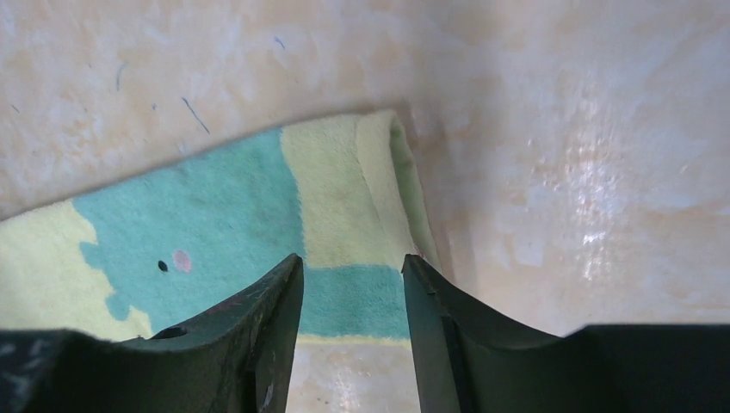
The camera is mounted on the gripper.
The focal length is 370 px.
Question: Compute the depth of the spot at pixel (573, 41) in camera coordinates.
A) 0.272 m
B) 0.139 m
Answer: B

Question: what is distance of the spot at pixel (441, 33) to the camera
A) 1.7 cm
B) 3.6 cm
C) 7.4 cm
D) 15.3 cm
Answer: D

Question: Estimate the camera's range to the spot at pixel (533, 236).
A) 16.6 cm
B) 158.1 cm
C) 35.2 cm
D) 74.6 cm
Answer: A

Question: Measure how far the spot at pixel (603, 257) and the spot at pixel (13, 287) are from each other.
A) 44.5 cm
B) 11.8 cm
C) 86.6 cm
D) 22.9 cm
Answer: A

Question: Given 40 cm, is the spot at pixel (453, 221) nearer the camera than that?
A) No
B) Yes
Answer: B

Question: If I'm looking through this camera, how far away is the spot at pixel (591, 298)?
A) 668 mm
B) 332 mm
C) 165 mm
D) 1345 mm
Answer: C

